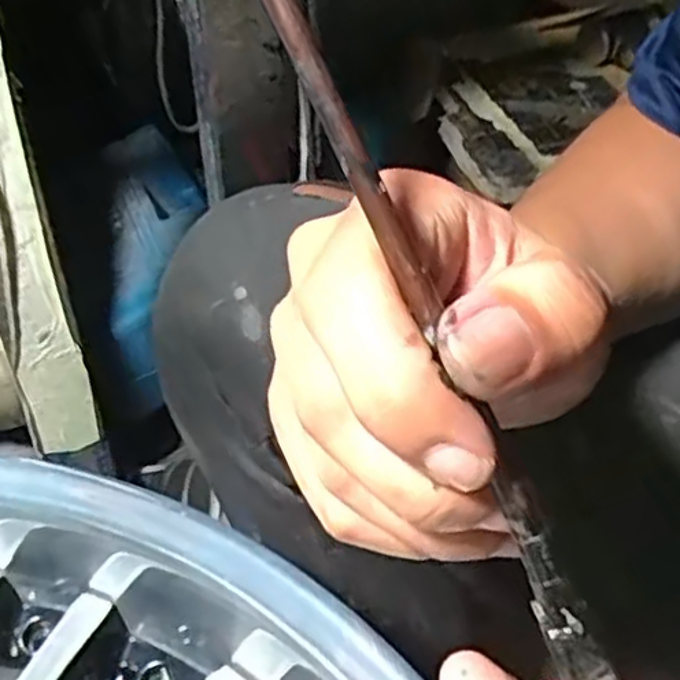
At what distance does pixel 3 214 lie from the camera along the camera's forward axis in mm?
452

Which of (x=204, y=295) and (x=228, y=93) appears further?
(x=228, y=93)

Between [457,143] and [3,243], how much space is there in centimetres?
45.4

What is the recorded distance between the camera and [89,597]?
0.337m

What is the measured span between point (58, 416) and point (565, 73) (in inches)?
24.54

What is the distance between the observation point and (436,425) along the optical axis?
0.149m

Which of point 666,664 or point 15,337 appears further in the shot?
point 15,337

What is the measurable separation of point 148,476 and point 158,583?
483 millimetres

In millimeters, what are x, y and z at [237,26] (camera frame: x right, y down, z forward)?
(-60, -183, 477)

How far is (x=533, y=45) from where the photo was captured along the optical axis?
0.897 m

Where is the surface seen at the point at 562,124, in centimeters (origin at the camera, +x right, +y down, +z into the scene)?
(21.3, -20.7, 80.2)

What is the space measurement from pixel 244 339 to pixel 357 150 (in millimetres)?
196

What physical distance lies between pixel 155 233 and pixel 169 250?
5.5 centimetres

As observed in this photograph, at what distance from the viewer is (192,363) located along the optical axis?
0.355 metres

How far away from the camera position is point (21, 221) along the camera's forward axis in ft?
1.507

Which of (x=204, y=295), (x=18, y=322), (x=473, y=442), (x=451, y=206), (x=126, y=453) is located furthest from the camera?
(x=126, y=453)

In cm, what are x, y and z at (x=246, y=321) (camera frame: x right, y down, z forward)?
(-3.9, -0.8, 33.3)

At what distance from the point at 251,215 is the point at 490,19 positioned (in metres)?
1.163

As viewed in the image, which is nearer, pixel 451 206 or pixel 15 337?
pixel 451 206

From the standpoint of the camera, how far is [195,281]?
342 millimetres

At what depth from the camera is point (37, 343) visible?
0.512 m

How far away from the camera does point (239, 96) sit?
504mm

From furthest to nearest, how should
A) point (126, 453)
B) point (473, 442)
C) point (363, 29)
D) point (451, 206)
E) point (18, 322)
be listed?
point (363, 29) > point (126, 453) > point (18, 322) > point (451, 206) > point (473, 442)
